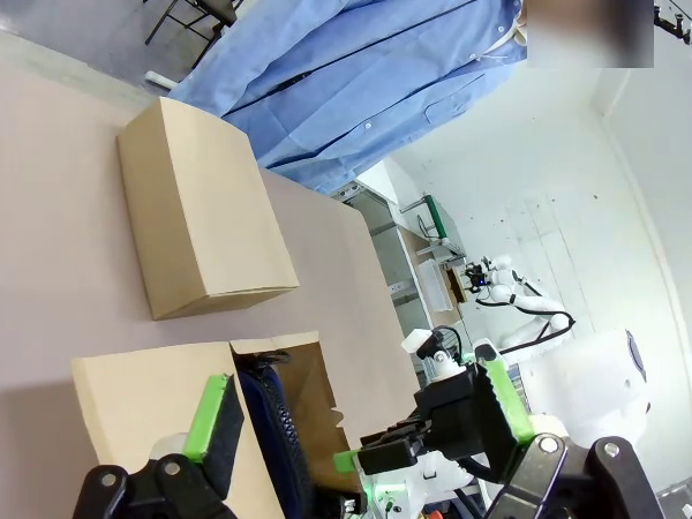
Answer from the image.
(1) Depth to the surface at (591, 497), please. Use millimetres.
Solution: Roughly 76 mm.
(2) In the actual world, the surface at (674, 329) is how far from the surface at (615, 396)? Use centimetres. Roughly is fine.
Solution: Approximately 336 cm.
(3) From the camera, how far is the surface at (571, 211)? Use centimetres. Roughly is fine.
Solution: Estimated at 313 cm.
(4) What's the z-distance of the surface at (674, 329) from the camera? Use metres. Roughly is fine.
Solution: The depth is 2.63 m.
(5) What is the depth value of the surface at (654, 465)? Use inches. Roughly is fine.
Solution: I'd estimate 97 in.
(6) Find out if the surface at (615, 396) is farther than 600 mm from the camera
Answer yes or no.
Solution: no
